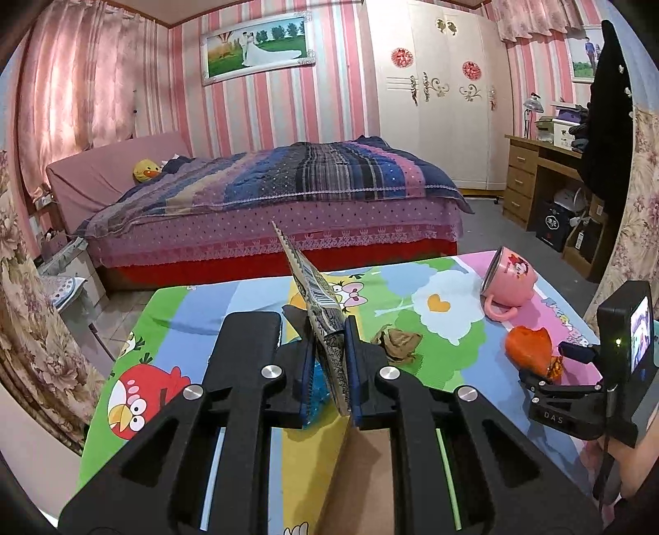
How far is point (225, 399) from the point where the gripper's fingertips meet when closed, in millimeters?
73

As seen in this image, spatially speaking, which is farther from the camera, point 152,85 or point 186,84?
point 186,84

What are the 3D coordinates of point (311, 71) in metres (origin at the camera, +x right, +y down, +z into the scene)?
(-0.201, -2.112, 2.241)

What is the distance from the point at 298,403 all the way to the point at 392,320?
0.876 feet

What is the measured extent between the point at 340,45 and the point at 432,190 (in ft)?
7.948

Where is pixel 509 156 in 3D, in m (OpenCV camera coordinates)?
(1.557, -0.915, 1.656)

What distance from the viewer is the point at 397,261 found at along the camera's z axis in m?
1.120

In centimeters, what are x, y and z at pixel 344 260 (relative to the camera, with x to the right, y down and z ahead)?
(6.6, -0.7, 111.2)

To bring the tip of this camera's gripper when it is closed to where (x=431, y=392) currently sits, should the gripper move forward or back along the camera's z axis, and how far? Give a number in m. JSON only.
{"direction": "back", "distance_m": 0.064}

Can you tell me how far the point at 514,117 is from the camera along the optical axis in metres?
1.904

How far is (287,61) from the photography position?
84.88 inches

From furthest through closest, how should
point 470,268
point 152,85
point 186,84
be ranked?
point 186,84 > point 152,85 > point 470,268

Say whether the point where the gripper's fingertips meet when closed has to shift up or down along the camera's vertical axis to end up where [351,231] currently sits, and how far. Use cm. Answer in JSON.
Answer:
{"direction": "up", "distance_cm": 16.1}

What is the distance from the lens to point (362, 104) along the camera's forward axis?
96.93 inches

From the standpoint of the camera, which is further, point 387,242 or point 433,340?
point 387,242

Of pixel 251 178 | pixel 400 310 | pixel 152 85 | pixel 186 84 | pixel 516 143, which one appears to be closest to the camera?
pixel 400 310

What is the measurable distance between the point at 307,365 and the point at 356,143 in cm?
224.4

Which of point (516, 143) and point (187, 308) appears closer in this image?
point (187, 308)

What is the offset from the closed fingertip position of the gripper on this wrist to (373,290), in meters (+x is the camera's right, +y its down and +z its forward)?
(0.063, 0.007, 0.230)

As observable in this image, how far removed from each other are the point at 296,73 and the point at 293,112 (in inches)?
18.87

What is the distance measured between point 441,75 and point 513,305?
250.5cm

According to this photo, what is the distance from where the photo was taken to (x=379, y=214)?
3.325 feet

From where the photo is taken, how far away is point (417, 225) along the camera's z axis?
1.032 metres

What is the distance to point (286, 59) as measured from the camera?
7.018ft

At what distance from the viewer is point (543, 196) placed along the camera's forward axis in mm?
1435

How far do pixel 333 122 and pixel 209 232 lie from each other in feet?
7.164

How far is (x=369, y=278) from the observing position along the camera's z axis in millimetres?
383
